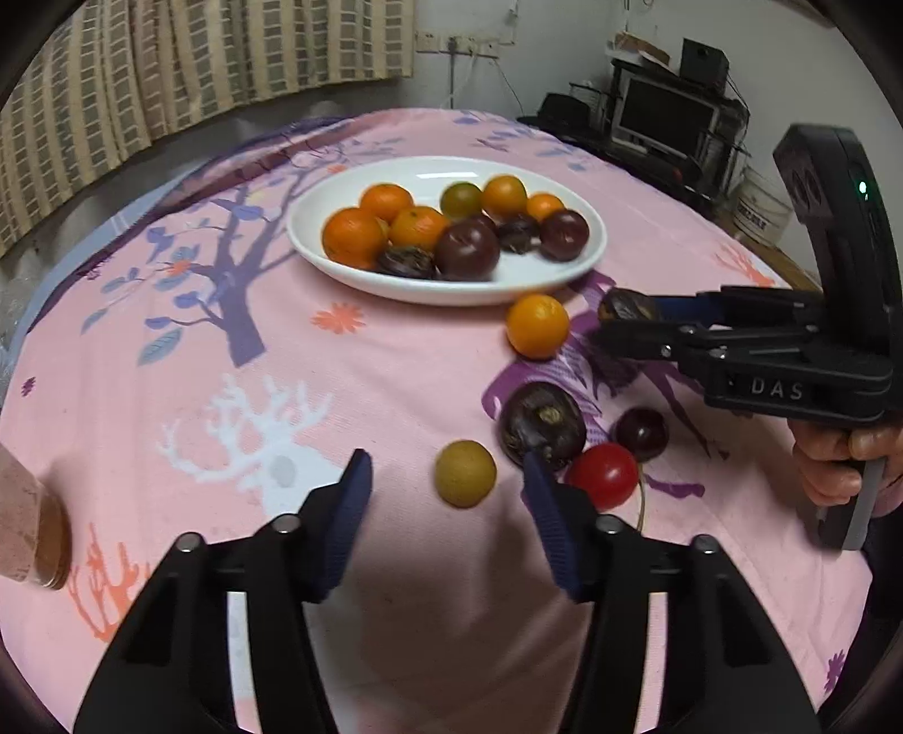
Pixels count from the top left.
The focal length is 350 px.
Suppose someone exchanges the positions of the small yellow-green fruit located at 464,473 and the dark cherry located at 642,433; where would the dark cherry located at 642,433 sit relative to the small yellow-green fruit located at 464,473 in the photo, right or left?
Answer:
left
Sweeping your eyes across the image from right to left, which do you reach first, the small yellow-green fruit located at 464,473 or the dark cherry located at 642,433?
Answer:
the dark cherry
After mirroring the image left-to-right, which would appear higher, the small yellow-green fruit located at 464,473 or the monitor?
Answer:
the monitor
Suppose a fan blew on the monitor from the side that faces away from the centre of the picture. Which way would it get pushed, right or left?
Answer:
left
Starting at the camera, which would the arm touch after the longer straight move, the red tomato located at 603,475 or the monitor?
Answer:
the monitor
